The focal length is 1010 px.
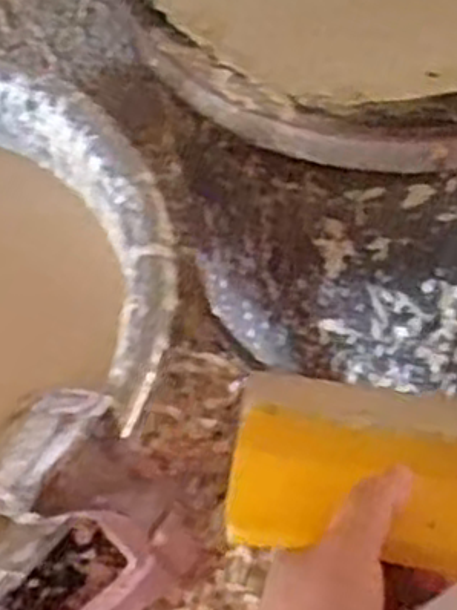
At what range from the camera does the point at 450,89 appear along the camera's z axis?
2.889 ft

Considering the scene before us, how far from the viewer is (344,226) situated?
102.9cm

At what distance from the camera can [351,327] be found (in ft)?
3.983

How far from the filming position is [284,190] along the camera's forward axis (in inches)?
39.30

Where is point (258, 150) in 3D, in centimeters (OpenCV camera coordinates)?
(2.8, -14.6, 95.3)

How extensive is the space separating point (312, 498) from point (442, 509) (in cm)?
5.8

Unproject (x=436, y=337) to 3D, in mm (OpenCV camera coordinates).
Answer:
(251, 41, 1222)

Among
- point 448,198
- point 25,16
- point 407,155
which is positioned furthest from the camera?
point 25,16

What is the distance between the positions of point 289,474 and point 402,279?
670 mm

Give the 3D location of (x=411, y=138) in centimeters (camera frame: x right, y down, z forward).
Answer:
(16.0, -14.5, 86.7)

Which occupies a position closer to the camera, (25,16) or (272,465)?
(272,465)

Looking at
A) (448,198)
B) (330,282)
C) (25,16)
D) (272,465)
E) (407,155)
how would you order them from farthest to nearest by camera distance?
(25,16) → (330,282) → (448,198) → (407,155) → (272,465)

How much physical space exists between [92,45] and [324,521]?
45.58 inches

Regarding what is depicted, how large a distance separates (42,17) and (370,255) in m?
0.644

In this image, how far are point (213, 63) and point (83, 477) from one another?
0.388 metres

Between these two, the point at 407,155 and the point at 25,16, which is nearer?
the point at 407,155

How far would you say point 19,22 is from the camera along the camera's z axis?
1404 mm

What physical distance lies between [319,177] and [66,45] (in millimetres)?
667

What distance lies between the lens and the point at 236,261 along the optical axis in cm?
123.0

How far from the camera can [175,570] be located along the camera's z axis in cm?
136.4

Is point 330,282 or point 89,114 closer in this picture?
point 89,114

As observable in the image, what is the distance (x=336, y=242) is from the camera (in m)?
1.061

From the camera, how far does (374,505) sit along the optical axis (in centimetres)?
44.7
